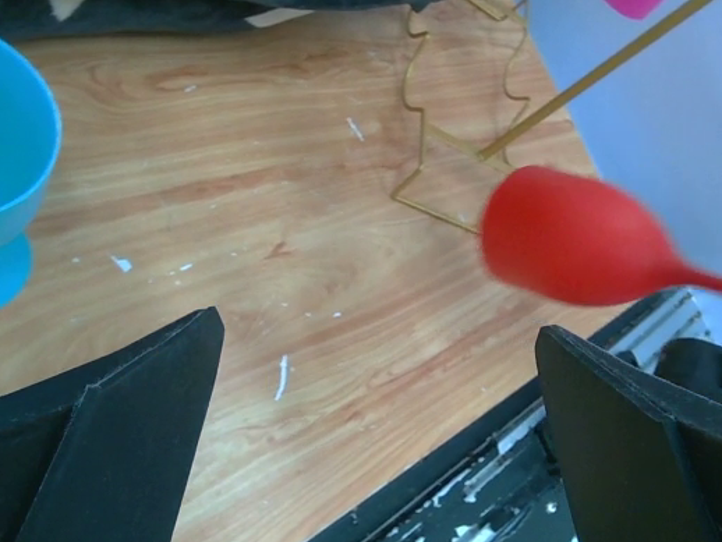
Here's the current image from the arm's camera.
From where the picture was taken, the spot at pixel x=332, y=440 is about 0.41 meters away.
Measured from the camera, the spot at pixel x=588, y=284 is 0.30 meters away.
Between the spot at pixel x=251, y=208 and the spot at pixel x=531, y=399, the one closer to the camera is the spot at pixel x=251, y=208.
